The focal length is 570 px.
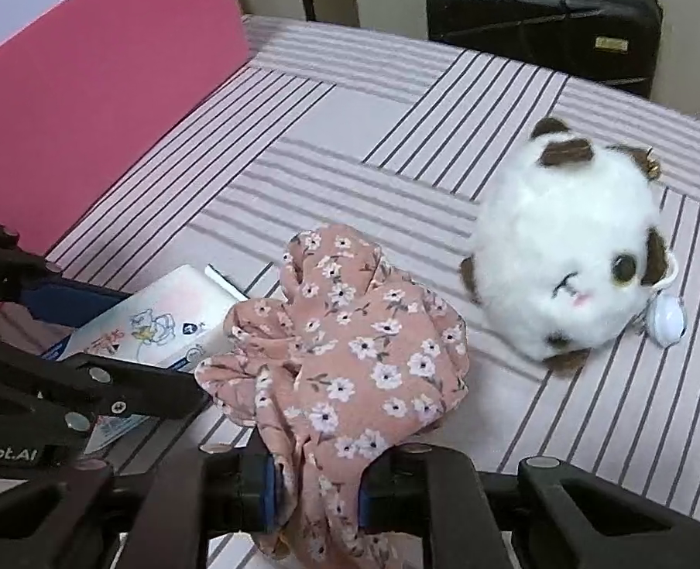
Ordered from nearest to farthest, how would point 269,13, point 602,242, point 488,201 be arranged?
point 602,242
point 488,201
point 269,13

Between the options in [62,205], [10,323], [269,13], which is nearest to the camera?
[10,323]

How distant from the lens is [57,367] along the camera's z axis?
145mm

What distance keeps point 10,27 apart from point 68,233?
238 mm

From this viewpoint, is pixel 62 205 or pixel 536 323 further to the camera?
pixel 62 205

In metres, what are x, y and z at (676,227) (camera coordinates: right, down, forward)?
(0.153, -0.027, 0.238)

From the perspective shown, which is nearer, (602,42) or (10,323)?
(10,323)

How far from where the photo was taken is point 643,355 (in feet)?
0.658

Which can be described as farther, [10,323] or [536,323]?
[10,323]

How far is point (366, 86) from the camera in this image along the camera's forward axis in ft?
1.095

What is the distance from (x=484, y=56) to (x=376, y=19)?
31.21 inches

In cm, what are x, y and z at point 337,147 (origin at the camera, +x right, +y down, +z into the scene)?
(-0.6, -7.2, 29.8)

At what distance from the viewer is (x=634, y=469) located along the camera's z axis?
0.173m

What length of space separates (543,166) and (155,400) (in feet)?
0.479

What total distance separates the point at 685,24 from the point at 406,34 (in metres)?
0.529

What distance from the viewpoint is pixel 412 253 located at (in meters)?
0.245

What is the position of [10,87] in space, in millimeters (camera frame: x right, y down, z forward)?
(-152, -91, 218)

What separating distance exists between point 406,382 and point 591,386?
4.36 inches

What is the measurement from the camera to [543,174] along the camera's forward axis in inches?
6.79

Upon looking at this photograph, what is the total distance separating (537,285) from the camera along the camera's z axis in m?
0.173

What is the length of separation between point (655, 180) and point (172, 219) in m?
0.244

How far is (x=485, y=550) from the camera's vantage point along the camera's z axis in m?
0.065

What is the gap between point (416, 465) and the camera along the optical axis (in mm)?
99
